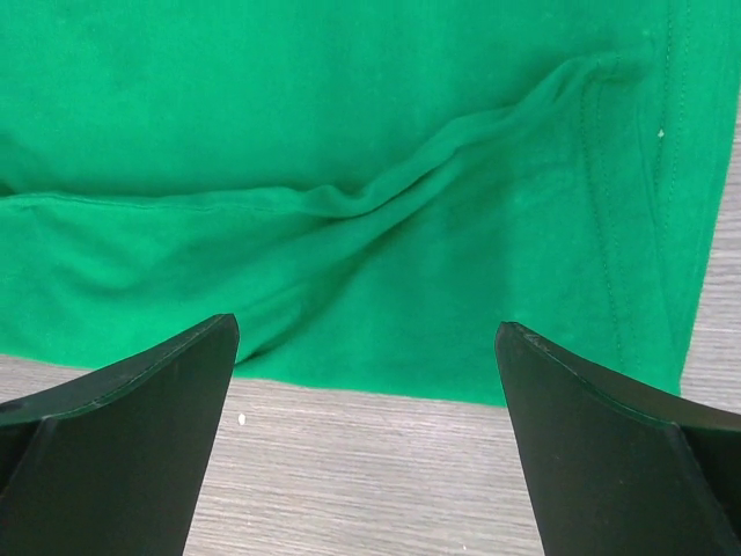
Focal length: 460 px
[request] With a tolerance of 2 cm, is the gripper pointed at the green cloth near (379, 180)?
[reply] yes
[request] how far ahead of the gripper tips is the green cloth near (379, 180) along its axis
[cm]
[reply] 8.7 cm
